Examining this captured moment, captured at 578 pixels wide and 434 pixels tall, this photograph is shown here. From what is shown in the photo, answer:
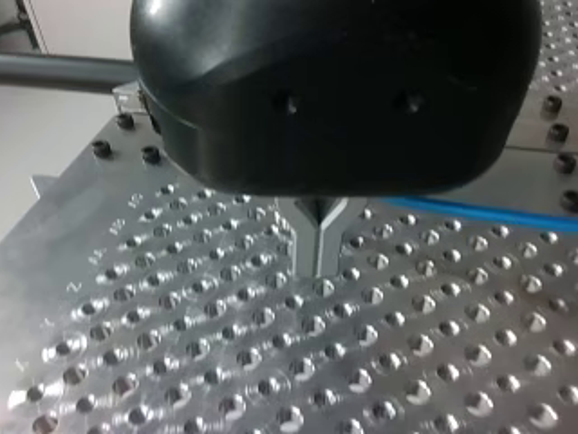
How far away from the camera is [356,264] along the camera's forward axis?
232 mm

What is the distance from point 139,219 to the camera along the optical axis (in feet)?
0.856

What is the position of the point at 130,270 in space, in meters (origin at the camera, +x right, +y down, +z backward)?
(-0.068, 0.023, -0.235)

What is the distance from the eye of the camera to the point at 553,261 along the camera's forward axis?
231 millimetres

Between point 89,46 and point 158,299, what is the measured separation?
1684 millimetres

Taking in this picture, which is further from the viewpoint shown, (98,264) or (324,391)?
(98,264)

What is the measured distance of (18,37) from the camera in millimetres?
2009

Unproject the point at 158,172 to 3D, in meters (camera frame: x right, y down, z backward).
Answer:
(-0.069, -0.023, -0.289)

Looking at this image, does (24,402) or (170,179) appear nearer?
(24,402)

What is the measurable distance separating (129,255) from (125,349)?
0.174 feet

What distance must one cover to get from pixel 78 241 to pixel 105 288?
1.43 inches

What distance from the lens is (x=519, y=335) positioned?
20.3cm

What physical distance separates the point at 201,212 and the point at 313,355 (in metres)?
0.098

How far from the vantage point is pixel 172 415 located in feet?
0.585

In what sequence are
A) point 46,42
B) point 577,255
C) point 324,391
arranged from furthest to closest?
point 46,42 → point 577,255 → point 324,391

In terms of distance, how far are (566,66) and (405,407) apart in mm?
280

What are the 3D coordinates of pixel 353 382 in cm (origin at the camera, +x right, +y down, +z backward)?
(2.2, 5.7, -18.9)

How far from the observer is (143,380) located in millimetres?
190

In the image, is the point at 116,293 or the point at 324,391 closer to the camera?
the point at 324,391

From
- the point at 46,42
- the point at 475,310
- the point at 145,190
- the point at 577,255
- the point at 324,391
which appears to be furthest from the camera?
the point at 46,42

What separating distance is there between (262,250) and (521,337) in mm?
108

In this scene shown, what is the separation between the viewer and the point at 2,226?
4.362 ft

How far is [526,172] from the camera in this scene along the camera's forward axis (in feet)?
0.910
